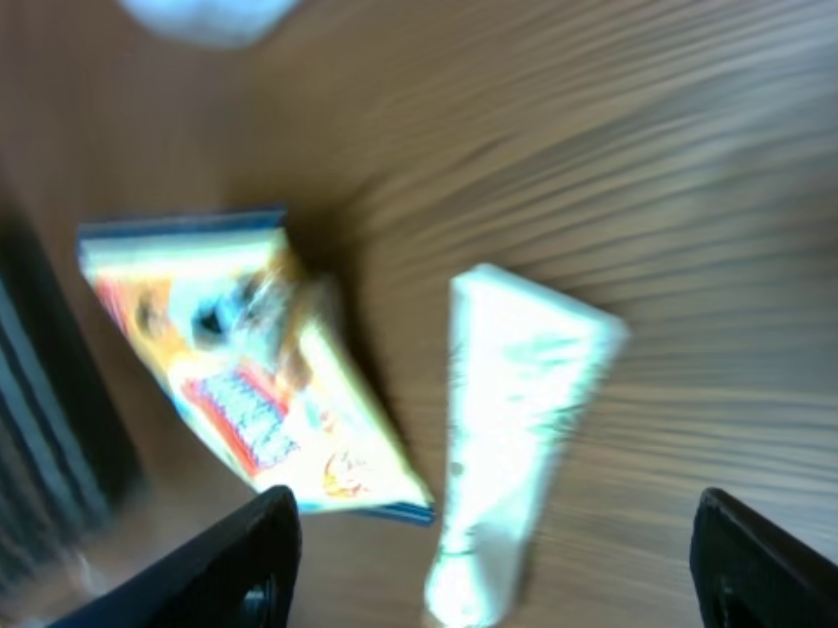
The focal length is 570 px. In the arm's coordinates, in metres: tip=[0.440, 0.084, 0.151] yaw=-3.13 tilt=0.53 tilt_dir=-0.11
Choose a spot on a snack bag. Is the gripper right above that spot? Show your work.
Snack bag: pixel (220, 311)
Going straight down, the gripper lands at: (698, 277)
Gap right in the image ≈ -0.204 m
Gap up in the image ≈ -0.032 m
Image right, in the arm's axes = (cos(yaw), sin(yaw)) = (cos(-3.13), sin(-3.13)) = (-1.000, -0.012)
Image up, in the arm's axes = (-sin(yaw), cos(yaw)) = (0.012, -1.000)
Move = gap right × image right + gap up × image up = -0.204 × (-1.000, -0.012) + (-0.032) × (0.012, -1.000) = (0.204, 0.034) m
Goal = tip + move = (0.440, 0.084) + (0.204, 0.034) = (0.644, 0.118) m
Length of the move = √(0.204² + 0.034²) = 0.207 m
Lined up (within 0.02 m)? 0.207 ≥ 0.02, so no
